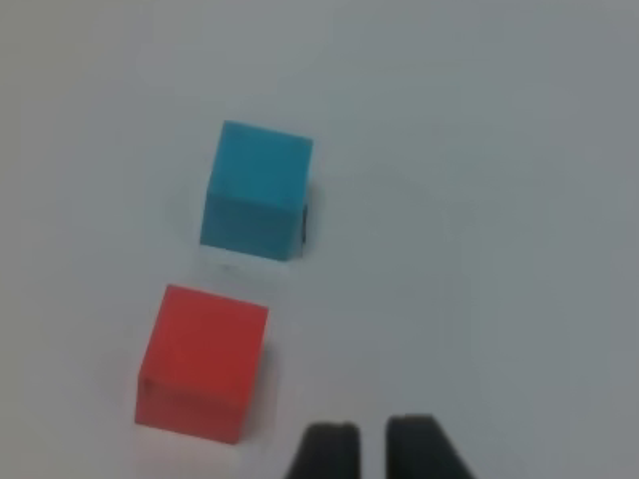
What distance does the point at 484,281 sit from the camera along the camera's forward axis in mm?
454

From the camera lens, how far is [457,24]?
1.844ft

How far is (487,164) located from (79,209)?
0.672 ft

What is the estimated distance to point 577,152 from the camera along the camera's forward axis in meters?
0.516

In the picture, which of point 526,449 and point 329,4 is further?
point 329,4

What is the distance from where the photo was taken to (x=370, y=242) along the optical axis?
0.456 metres

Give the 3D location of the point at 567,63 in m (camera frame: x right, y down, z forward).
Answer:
(0.142, -0.101, 0.559)

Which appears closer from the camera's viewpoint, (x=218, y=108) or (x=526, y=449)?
(x=526, y=449)

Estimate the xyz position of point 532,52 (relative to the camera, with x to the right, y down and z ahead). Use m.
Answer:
(0.122, -0.108, 0.559)

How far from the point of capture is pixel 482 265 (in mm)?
460

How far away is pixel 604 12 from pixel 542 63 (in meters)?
0.072

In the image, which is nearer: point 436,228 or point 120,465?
point 120,465

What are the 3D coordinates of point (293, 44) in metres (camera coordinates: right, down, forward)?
(-0.014, -0.106, 0.529)

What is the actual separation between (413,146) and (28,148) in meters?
0.188

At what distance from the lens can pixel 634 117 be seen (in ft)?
1.775

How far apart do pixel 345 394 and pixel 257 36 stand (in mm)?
217

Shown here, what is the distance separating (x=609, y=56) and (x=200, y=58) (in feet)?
0.783

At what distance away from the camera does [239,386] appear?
355 millimetres

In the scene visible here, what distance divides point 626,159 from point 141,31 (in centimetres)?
26.6

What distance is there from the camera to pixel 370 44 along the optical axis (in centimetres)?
53.9

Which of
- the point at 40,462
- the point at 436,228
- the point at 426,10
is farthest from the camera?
the point at 426,10

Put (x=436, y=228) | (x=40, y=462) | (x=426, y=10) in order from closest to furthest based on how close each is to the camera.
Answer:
1. (x=40, y=462)
2. (x=436, y=228)
3. (x=426, y=10)

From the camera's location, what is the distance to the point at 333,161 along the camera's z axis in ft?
1.584
